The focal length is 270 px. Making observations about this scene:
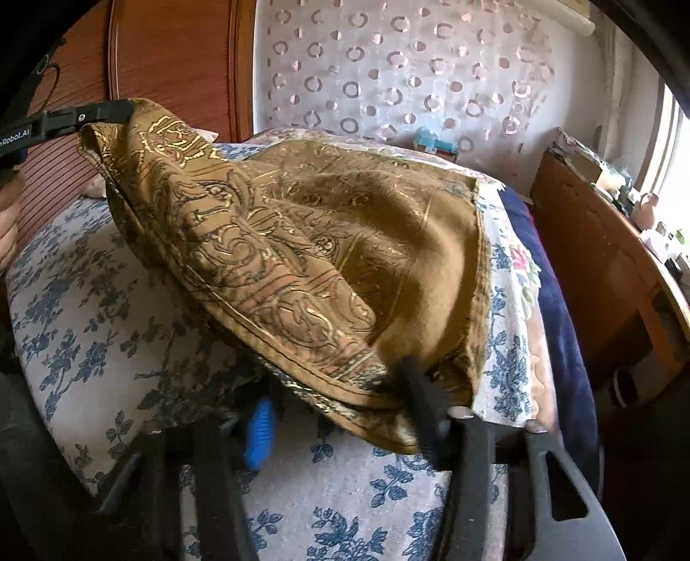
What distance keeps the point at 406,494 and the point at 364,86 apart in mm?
2157

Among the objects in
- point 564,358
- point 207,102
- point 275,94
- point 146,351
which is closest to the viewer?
point 146,351

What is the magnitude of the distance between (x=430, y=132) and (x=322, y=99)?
33.85 inches

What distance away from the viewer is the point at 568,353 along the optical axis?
0.493 metres

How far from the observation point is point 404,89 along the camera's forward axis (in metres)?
1.461

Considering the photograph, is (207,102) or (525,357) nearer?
(525,357)

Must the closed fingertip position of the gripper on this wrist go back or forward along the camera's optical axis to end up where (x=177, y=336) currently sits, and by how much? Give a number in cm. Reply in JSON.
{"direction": "forward", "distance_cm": 4.7}

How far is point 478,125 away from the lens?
149.2 centimetres

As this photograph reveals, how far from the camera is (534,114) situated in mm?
1237

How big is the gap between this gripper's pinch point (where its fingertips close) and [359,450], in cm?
5.9

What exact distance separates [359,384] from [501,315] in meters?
0.191

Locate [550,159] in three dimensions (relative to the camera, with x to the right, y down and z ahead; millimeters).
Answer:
(1498, -992, 1310)

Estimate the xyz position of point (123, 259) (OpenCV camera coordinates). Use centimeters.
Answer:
(-25.1, -4.1, 22.7)

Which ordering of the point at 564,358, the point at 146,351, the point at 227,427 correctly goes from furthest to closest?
the point at 564,358, the point at 146,351, the point at 227,427

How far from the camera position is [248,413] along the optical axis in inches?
2.92

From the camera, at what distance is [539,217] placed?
146.6cm

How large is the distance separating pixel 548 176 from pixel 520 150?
1.021ft

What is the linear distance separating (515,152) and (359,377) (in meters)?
2.234

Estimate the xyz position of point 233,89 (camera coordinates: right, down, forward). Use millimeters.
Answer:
(-536, -1008, 935)

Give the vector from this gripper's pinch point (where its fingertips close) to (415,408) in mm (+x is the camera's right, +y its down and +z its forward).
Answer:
(23, 1, -47)

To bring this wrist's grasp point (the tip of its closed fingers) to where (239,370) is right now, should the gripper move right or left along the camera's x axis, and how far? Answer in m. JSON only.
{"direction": "left", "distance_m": 0.071}

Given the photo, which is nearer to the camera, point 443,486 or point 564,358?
point 443,486

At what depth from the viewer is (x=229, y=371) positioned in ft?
0.539

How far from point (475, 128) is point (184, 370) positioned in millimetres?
2161

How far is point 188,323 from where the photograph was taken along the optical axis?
7.29 inches

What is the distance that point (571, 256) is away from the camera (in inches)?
42.20

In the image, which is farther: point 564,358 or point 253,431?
point 564,358
